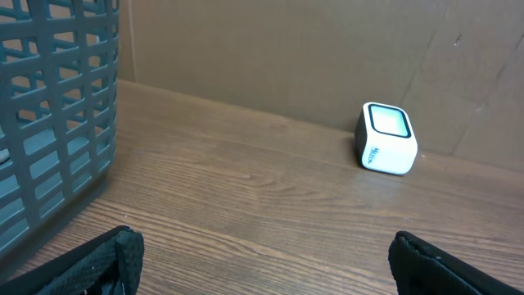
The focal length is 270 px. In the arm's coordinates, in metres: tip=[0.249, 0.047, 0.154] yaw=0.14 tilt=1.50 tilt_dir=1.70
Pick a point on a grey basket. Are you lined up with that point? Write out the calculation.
Grey basket: at (51, 152)
Spot straight below the gripper: below the image
Gap right in the image ≈ -0.165 m
Gap up in the image ≈ 0.121 m
Image right, in the arm's axes = (cos(yaw), sin(yaw)) = (cos(0.14), sin(0.14)) = (0.990, 0.140)
Image up, in the arm's axes = (-sin(yaw), cos(yaw)) = (-0.140, 0.990)
Move = gap right × image right + gap up × image up = -0.165 × (0.990, 0.140) + 0.121 × (-0.140, 0.990) = (-0.180, 0.097) m
New position = tip + move = (0.249, 0.047) + (-0.180, 0.097) = (0.069, 0.144) m
Distance to move = √((-0.180)² + 0.097²) = 0.204 m
Lined up (within 0.02 m)? 0.204 ≥ 0.02, so no
